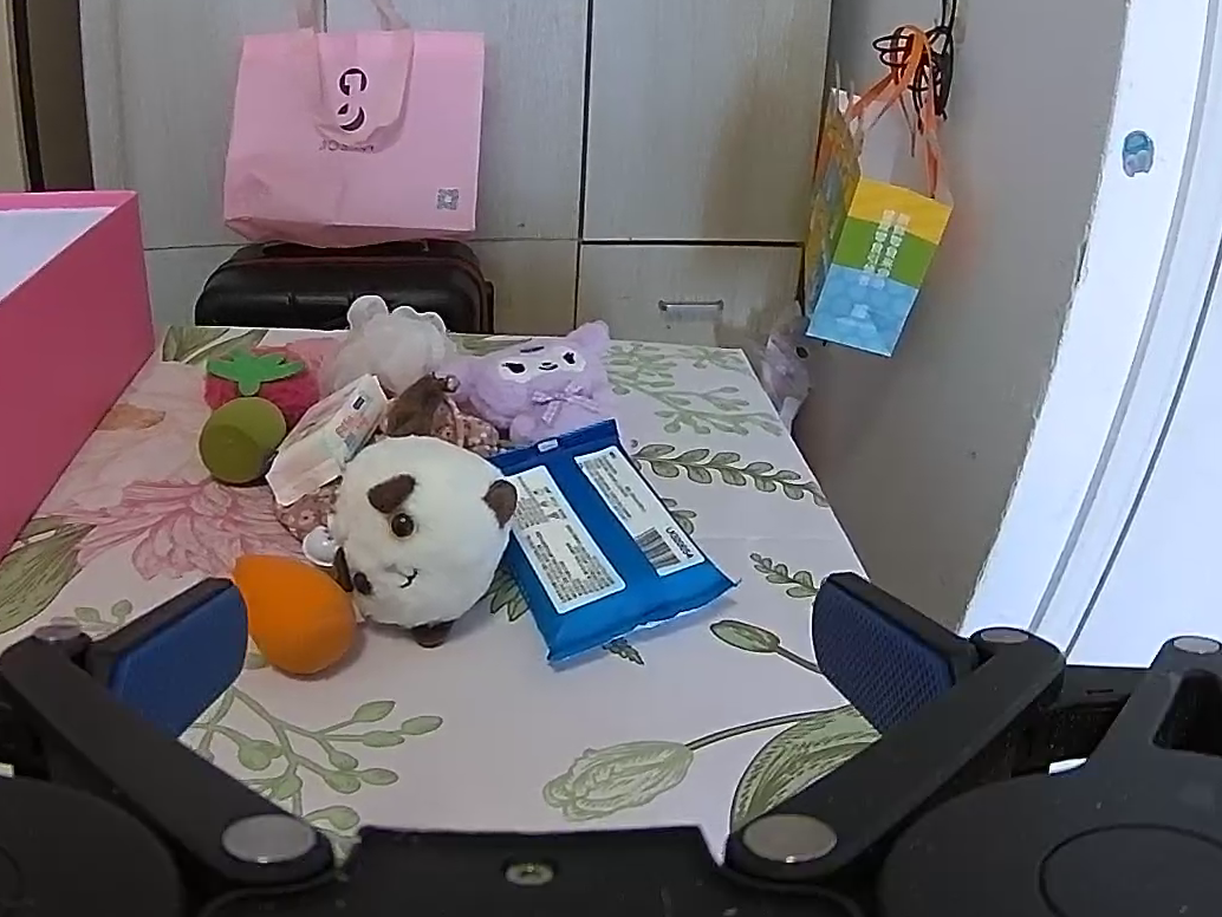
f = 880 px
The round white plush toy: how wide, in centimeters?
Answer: 6.7 centimetres
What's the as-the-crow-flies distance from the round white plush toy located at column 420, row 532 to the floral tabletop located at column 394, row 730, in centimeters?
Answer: 7.4 centimetres
